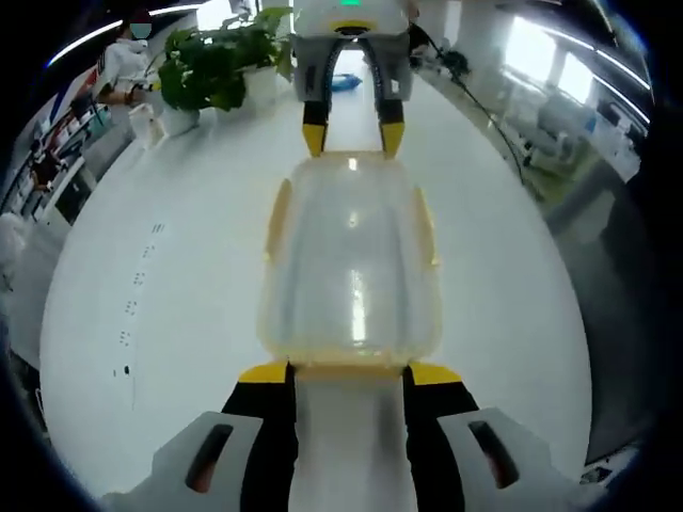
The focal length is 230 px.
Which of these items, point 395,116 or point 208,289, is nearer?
point 395,116

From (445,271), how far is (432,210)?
83mm

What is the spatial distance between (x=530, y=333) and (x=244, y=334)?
291 millimetres

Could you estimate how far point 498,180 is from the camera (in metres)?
0.30

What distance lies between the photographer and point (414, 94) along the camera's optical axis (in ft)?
1.66

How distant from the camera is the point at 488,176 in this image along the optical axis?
304 millimetres

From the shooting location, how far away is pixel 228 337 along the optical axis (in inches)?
7.04

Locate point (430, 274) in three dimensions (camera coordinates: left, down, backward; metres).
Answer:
(-0.078, 0.017, -0.205)

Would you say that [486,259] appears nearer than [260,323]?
No

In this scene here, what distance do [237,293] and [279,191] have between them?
136mm

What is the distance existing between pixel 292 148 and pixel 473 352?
36.9 centimetres

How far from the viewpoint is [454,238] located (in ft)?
0.78

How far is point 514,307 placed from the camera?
19.1cm

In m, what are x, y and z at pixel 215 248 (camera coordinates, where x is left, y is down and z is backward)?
(0.154, -0.010, -0.230)

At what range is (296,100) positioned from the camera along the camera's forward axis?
46.3 centimetres

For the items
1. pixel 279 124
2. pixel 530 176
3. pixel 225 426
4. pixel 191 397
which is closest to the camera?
pixel 225 426

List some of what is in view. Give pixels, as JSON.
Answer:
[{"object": "potted green plant", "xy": [219, 66]}, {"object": "clear plastic food container", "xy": [350, 267]}, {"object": "yellow latch", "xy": [350, 371]}, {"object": "person", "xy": [120, 64]}]

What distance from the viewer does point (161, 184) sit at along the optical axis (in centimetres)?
30.9
